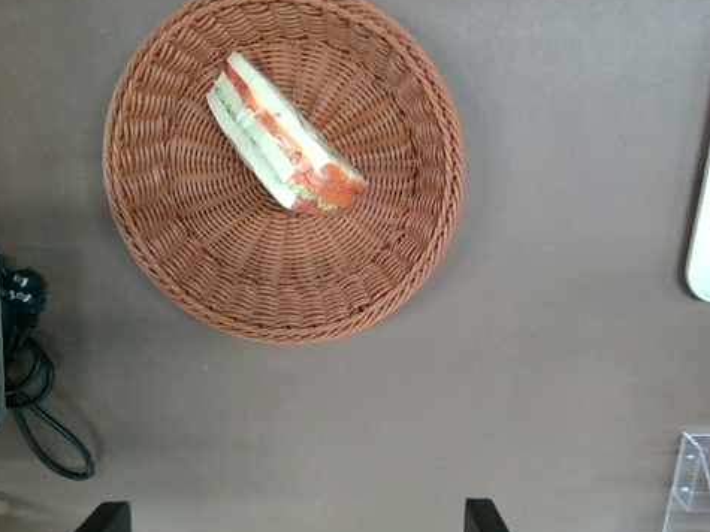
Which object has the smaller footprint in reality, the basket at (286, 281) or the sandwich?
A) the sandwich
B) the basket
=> A
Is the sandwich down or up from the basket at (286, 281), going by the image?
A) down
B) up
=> B
